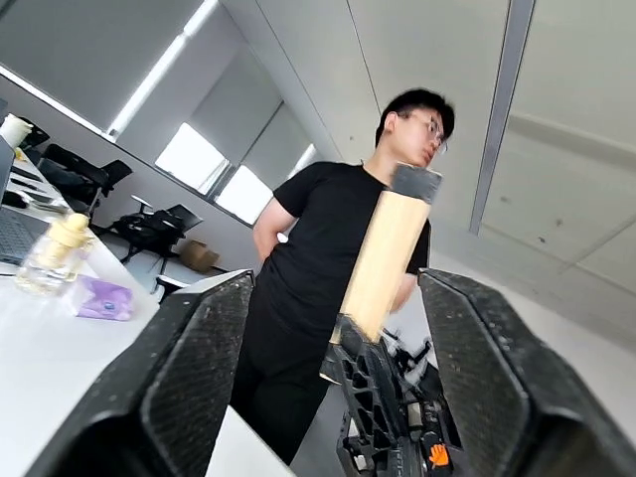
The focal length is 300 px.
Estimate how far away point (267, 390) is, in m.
0.817
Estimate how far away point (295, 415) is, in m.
0.808
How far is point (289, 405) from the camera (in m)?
0.803
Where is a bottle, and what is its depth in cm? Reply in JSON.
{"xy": [56, 257], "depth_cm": 63.0}
